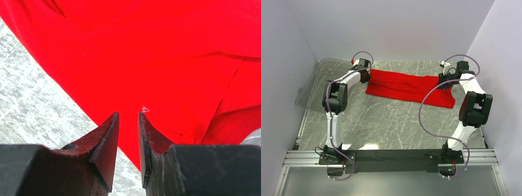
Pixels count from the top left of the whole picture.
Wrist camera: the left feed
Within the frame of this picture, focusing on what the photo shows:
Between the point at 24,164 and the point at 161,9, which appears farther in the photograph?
the point at 161,9

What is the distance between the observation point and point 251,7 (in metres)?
0.179

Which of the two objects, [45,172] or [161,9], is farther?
[161,9]

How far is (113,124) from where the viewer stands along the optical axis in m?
0.121

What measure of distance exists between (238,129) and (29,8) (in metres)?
0.348

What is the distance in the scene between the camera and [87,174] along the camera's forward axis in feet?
0.201

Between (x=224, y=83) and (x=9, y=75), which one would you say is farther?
(x=9, y=75)

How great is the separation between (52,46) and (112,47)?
9.7cm

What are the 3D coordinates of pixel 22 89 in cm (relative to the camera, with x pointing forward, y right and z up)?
(30.2, -19.2, 1.5)

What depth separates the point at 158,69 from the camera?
217mm

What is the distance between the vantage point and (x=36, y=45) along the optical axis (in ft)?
0.851

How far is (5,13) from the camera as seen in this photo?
0.276 metres

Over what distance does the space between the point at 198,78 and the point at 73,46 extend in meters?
0.178

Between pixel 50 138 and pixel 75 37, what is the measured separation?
0.591 feet

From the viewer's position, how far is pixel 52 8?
254 millimetres

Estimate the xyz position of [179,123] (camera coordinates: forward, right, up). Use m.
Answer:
(0.219, 0.064, -0.033)

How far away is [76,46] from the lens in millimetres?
246
